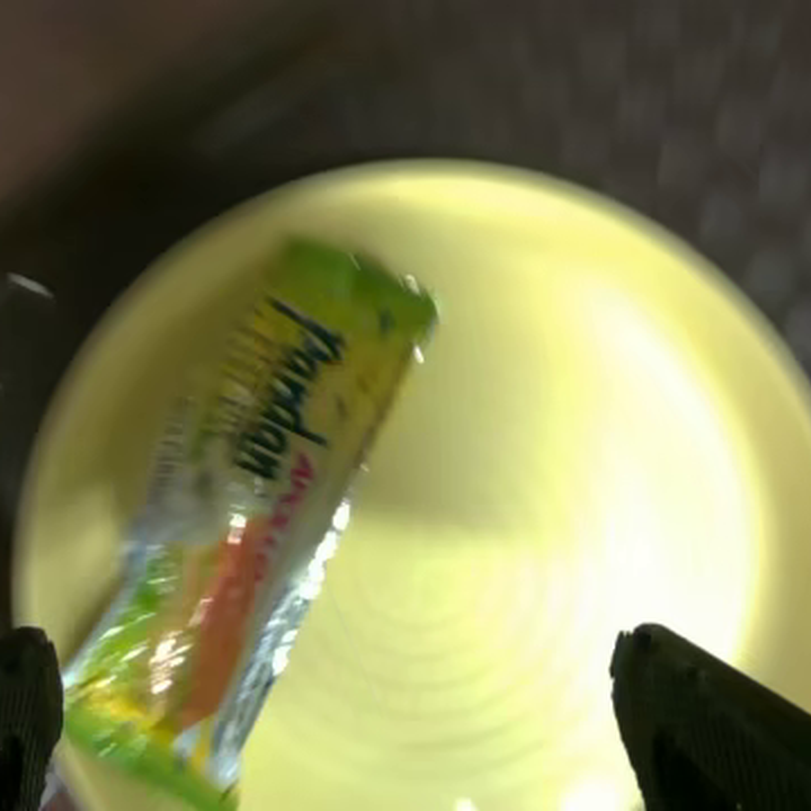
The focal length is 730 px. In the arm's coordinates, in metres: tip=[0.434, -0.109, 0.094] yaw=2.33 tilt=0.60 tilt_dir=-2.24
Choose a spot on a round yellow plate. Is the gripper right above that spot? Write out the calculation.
Round yellow plate: at (604, 492)
Going straight down, the gripper lands at: (362, 590)
Offset right in the image ≈ 0.059 m
Offset up in the image ≈ 0.024 m
Image right, in the arm's axes = (cos(yaw), sin(yaw)) = (cos(2.33), sin(2.33)) = (-0.688, 0.725)
Image up, in the arm's axes = (-sin(yaw), cos(yaw)) = (-0.725, -0.688)
Move = offset right × image right + offset up × image up = 0.059 × (-0.688, 0.725) + 0.024 × (-0.725, -0.688) = (-0.058, 0.026) m
Target = tip + move = (0.434, -0.109) + (-0.058, 0.026) = (0.376, -0.083) m
Length of the move = √((-0.058)² + 0.026²) = 0.064 m
Lined up (within 0.02 m)? 0.064 ≥ 0.02, so no
